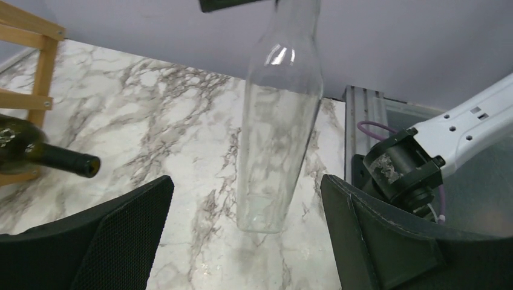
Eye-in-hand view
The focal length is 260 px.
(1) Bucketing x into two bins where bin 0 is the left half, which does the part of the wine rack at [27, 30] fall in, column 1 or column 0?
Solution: Column 0.
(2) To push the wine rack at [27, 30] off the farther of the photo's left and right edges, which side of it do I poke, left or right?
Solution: Left.
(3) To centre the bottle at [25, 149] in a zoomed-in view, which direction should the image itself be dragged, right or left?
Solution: Right.
